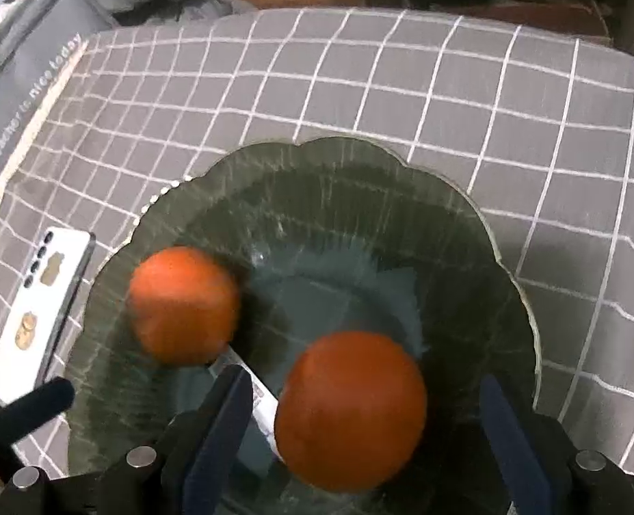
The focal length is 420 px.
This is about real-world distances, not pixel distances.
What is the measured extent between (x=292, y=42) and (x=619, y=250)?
25.8 centimetres

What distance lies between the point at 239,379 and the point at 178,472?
0.037m

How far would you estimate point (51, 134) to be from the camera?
0.390 meters

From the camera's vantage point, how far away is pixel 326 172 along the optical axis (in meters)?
0.205

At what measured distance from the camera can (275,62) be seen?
28.9 cm

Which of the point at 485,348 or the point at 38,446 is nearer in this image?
the point at 485,348

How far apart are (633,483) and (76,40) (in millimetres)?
625

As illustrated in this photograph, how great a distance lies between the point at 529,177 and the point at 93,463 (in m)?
0.283

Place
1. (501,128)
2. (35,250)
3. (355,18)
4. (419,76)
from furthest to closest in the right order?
(35,250) > (355,18) > (419,76) > (501,128)

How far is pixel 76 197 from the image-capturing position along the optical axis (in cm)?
34.6

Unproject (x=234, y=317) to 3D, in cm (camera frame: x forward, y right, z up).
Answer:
(21.6, -4.3, -3.1)

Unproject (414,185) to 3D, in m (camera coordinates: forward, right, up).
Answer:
(0.179, 0.042, 0.032)

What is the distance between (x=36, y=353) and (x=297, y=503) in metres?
0.238

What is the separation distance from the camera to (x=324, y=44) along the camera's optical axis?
273 mm

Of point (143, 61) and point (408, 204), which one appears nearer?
point (408, 204)

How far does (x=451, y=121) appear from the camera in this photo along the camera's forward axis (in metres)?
0.225

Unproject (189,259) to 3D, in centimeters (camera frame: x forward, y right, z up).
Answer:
(20.8, -6.5, -0.1)

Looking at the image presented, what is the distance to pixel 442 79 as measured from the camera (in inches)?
9.07

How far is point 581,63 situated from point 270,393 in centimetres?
25.7

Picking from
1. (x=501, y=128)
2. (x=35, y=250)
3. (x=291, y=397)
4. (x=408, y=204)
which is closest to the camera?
(x=291, y=397)

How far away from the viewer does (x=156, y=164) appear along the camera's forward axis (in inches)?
12.60

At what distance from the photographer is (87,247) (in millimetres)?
311

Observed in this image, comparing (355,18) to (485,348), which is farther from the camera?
(355,18)
